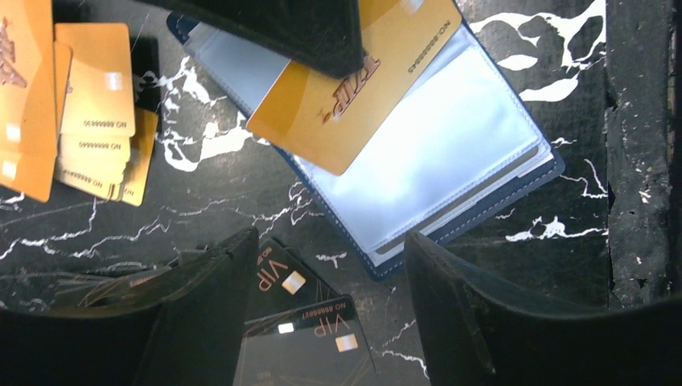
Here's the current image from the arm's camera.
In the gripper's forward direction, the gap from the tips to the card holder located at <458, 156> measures 0.032 m.
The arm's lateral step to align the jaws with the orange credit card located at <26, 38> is 0.152 m left.
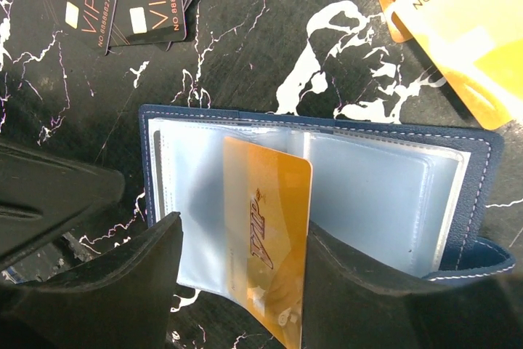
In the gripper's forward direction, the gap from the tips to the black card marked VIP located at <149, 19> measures 0.072 m.
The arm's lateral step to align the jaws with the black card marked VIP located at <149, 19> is 0.040 m left.
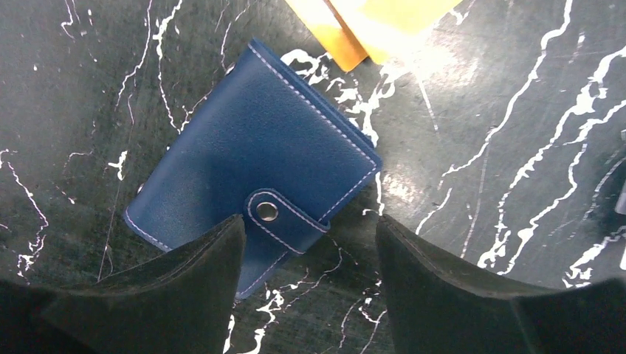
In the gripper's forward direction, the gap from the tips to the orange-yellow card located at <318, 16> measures 0.058 m.
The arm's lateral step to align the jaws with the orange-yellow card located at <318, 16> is 0.005 m right.
